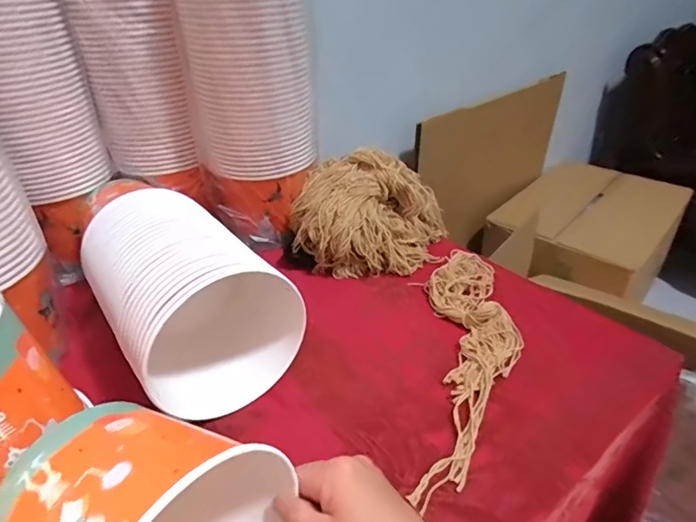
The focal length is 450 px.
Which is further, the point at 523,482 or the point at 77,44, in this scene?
the point at 77,44

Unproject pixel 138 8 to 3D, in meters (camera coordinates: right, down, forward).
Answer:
(-0.266, -0.321, 0.573)

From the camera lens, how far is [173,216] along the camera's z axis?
526mm

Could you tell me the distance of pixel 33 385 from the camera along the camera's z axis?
12.50 inches

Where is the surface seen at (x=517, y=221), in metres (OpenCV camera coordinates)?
(0.532, -0.124, 1.421)

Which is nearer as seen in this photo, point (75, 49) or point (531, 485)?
point (531, 485)

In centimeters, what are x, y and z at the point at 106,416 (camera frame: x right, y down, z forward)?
(-16.9, 10.9, 31.6)

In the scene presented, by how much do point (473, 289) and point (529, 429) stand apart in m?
0.219

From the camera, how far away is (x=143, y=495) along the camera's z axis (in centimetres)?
24.1

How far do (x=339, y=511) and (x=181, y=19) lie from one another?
0.592 meters

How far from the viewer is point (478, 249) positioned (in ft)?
5.146

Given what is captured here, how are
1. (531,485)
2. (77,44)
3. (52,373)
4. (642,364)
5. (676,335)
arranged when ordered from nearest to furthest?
(52,373), (531,485), (642,364), (77,44), (676,335)

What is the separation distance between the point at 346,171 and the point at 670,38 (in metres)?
1.731

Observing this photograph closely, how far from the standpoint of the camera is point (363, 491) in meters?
0.302

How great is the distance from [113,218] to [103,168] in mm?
189

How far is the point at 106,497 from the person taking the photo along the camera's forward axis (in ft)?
0.804

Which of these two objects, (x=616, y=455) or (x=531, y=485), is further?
(x=616, y=455)

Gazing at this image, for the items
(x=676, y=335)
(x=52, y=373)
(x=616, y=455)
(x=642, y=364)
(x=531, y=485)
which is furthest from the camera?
(x=676, y=335)

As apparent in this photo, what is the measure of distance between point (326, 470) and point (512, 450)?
19.9cm

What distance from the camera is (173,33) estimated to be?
58.9cm

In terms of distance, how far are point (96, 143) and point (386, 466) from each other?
57.7cm

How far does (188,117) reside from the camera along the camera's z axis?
637 millimetres

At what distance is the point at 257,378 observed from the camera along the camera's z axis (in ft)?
1.552
